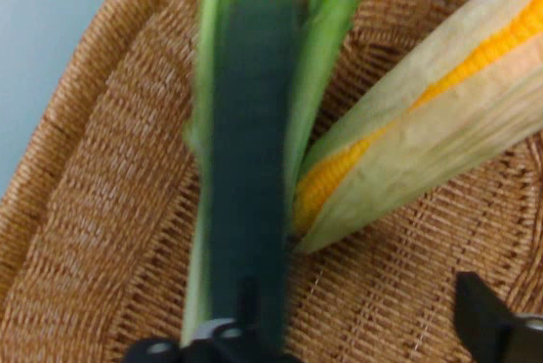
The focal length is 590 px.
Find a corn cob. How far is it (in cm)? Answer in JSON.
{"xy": [417, 126], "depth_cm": 22.2}
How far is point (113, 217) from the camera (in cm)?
30.9
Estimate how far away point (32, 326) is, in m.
0.31
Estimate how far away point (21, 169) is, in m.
0.29
